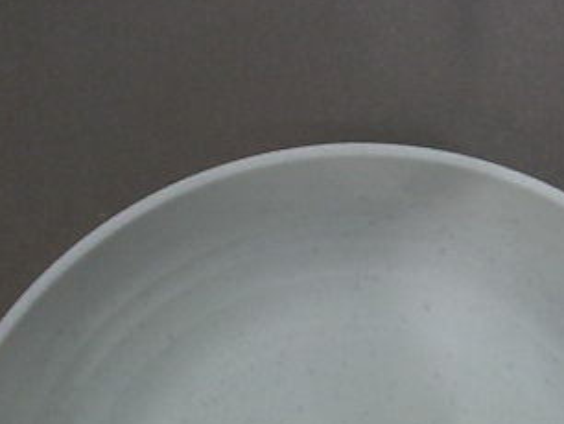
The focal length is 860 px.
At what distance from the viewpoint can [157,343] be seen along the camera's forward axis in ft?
0.726

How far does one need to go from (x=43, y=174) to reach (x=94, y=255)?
4.5 centimetres

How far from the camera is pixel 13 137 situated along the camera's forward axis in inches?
9.56

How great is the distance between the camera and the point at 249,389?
0.736ft

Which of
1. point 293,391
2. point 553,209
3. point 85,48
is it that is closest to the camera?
point 553,209

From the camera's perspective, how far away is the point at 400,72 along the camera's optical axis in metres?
0.242

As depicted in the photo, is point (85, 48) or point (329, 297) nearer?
point (329, 297)

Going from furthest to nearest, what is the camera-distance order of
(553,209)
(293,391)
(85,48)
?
(85,48) > (293,391) > (553,209)

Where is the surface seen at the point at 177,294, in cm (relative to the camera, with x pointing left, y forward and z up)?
(2.7, 21.9, -2.1)

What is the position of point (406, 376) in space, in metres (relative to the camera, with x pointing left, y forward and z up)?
(-0.033, 0.224, -0.044)

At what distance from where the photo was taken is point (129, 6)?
0.808 ft

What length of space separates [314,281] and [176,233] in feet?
0.126

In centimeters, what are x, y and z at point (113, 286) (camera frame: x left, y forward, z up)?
(4.2, 21.3, -1.9)

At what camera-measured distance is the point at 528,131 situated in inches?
9.42

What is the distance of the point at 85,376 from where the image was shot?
217mm

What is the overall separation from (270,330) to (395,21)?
0.093 meters

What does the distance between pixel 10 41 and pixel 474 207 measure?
13.5 cm

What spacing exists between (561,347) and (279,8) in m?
0.120

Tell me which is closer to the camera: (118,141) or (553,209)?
(553,209)

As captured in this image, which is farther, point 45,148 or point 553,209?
point 45,148

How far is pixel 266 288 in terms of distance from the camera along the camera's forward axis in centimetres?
22.3

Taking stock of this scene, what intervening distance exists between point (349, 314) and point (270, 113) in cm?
6.0

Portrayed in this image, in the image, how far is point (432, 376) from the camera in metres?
0.223
